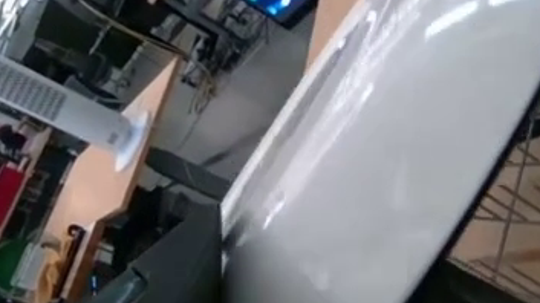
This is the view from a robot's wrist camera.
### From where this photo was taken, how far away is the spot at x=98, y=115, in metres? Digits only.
1.966

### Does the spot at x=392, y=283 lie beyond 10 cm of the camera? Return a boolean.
false

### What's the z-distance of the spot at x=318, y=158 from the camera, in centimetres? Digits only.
9.1

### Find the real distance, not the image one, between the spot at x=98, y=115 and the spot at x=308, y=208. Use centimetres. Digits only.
201.4

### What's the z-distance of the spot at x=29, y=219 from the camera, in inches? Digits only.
158.2

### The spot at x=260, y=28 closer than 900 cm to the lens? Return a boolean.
true

